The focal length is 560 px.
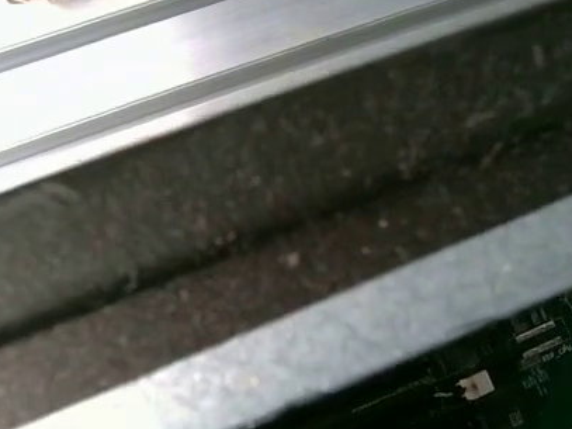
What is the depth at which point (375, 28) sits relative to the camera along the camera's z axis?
230mm

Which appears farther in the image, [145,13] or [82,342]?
[145,13]

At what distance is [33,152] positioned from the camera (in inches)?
8.38

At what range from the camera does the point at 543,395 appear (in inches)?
6.91

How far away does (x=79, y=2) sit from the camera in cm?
23.1

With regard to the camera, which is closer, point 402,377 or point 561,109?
point 561,109

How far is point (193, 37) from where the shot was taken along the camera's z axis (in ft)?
0.748

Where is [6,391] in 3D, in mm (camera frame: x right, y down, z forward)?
(-16, 10, 32)

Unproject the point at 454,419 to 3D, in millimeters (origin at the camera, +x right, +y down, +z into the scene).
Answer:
(54, 65, 171)

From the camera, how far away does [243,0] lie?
9.17 inches

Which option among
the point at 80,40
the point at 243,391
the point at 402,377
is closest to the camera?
the point at 243,391

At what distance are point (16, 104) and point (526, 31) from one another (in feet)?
0.717

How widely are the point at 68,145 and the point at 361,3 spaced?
130 millimetres

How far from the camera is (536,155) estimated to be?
0.037 meters

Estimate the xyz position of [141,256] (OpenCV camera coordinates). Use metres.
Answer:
(-0.008, 0.002, 0.033)

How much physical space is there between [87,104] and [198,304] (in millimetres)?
204

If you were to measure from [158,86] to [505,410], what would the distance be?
17.2 cm

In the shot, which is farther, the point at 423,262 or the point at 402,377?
the point at 402,377

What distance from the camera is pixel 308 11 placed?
232 mm

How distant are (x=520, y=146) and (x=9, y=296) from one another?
0.109ft

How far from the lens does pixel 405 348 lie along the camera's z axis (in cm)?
3.3

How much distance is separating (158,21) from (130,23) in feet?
0.036

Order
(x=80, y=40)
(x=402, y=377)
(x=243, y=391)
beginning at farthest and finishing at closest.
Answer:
1. (x=80, y=40)
2. (x=402, y=377)
3. (x=243, y=391)
